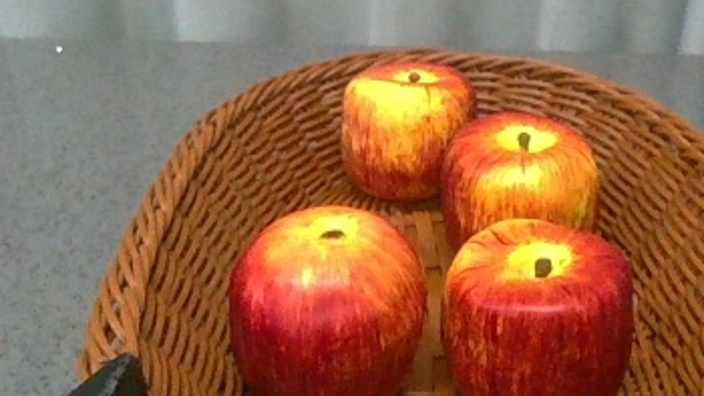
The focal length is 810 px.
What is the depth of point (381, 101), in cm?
38.3
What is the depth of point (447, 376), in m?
0.30
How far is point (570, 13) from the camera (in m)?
0.66
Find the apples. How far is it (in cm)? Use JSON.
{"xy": [538, 318], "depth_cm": 24.8}
